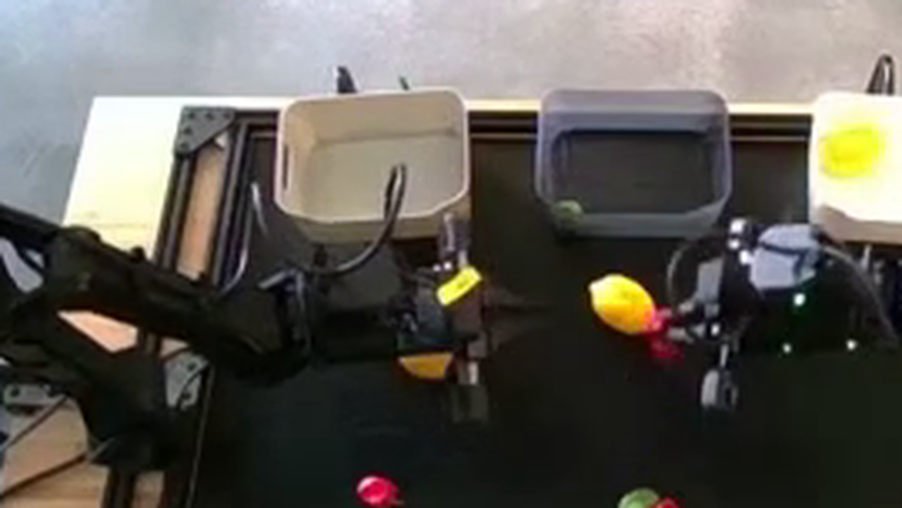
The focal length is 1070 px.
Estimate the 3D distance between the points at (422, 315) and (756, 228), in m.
0.304
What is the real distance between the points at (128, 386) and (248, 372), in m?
0.119
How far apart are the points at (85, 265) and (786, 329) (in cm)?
53.2
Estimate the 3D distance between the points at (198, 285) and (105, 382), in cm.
13.8
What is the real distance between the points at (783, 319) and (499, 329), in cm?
24.6
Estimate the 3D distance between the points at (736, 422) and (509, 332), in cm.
21.4
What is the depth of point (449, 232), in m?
0.922
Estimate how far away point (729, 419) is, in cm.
91.0
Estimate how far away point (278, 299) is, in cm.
88.2
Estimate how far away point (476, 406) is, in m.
0.911
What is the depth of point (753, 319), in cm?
88.1
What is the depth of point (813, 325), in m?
0.875
